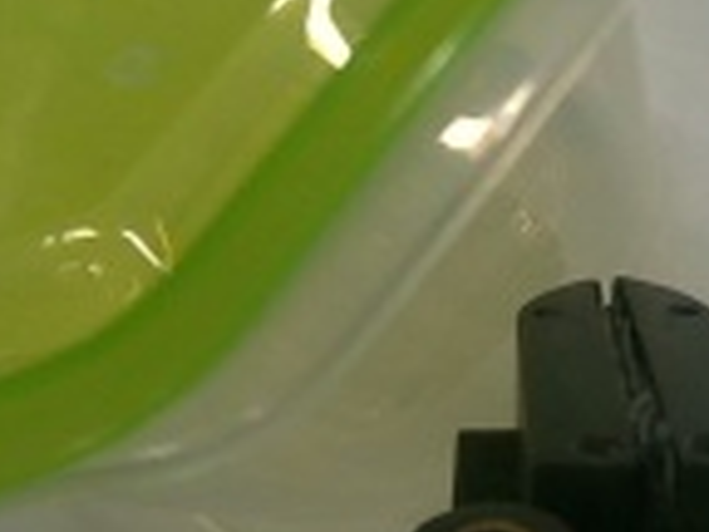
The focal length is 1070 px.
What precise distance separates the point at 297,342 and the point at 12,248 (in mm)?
66

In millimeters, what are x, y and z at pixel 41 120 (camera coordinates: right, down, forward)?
(-49, -23, 182)

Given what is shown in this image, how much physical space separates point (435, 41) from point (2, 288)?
3.12 inches

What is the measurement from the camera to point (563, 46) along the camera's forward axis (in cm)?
13.5

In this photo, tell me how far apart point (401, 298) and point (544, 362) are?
0.123ft

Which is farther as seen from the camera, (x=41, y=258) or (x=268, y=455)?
(x=41, y=258)

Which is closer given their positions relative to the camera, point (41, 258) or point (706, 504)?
point (706, 504)

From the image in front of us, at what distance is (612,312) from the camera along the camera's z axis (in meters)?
0.104

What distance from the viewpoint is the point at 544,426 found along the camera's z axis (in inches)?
3.15

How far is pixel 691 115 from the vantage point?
0.133m

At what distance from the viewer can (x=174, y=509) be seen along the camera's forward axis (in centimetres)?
13.4

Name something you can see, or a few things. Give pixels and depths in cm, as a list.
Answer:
- container [140, 135]: 17.3 cm

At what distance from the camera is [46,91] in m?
0.184

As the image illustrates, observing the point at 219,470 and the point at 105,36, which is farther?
the point at 105,36

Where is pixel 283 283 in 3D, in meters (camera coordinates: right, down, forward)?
(-0.008, 0.002, 0.130)

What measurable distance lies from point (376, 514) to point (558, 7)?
0.225ft

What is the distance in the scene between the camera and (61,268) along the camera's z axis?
16.9cm

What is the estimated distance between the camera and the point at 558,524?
0.072 metres
